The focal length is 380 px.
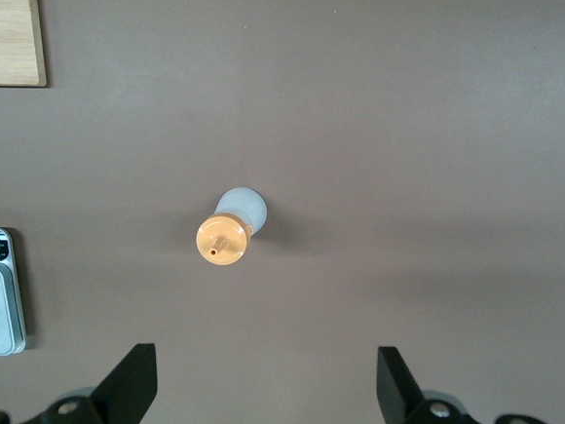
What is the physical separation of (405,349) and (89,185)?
0.537m

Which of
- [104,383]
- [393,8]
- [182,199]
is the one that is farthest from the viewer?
[182,199]

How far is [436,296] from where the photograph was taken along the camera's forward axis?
0.552 m

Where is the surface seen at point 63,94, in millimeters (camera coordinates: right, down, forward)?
(-307, -165, 537)

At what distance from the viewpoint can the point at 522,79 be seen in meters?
0.485

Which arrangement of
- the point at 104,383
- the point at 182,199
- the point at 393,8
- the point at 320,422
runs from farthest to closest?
the point at 320,422
the point at 182,199
the point at 393,8
the point at 104,383

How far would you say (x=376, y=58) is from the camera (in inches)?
19.46

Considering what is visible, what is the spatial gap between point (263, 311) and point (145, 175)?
0.875ft

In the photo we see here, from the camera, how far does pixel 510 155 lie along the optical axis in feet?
1.655

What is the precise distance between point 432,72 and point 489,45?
0.079m

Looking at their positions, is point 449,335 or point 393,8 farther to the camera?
point 449,335

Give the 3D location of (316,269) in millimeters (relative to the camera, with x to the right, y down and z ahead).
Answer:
(50, 86, 559)

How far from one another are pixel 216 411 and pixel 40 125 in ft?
1.705

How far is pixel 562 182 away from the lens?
50.6 cm

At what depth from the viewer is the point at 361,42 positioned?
1.613 ft

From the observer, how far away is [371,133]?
513 mm

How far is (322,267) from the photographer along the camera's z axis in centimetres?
55.7

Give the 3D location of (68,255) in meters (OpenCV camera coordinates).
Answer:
(-0.328, 0.068, 0.585)

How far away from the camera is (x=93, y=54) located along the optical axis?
1.714ft

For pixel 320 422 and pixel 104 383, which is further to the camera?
pixel 320 422

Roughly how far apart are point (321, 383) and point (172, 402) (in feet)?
0.821

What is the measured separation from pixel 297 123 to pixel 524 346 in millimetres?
481

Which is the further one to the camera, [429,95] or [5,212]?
[5,212]
